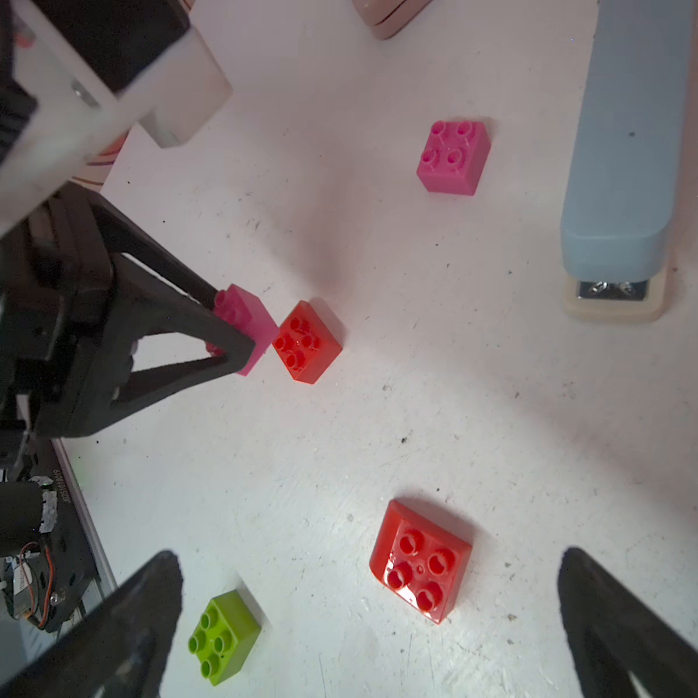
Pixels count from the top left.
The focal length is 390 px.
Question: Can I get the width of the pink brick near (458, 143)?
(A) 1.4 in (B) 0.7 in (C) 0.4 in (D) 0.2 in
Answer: (A)

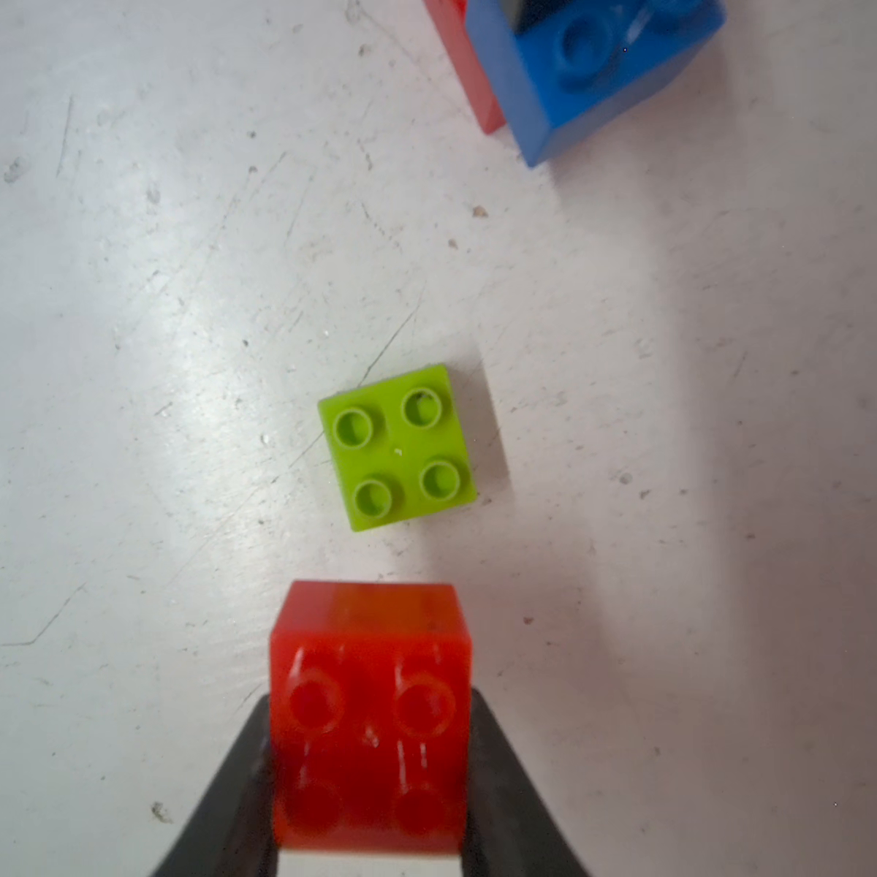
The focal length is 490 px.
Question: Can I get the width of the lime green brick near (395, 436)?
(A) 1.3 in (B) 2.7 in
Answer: (A)

